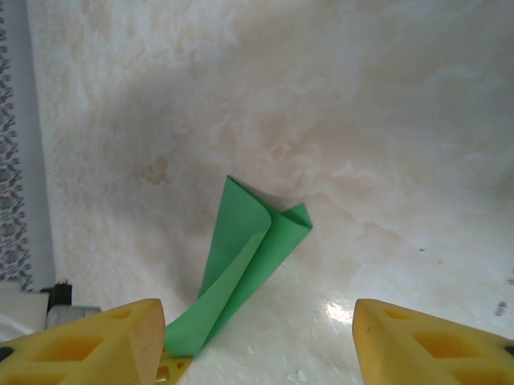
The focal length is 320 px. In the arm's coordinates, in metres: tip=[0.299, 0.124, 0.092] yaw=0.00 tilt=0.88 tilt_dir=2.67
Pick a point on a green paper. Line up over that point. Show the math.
Green paper: pixel (254, 238)
Going straight down, the gripper lands at: (384, 259)
Error right in the picture ≈ -0.085 m
Error up in the picture ≈ -0.003 m
Picture right, in the arm's axes = (cos(yaw), sin(yaw)) = (cos(0.00), sin(0.00)) = (1.000, 0.000)
Picture up, in the arm's axes = (-sin(yaw), cos(yaw)) = (0.000, 1.000)
Move = error right * picture right + error up * picture up = -0.085 * (1.000, 0.000) + (-0.003) * (0.000, 1.000) = (-0.085, -0.003) m
New position = tip + move = (0.299, 0.124) + (-0.085, -0.003) = (0.214, 0.121) m
Distance to move = sqrt((-0.085)^2 + (-0.003)^2) = 0.085 m
Lined up before moving (within 0.02 m)? 0.085 >= 0.02, so no
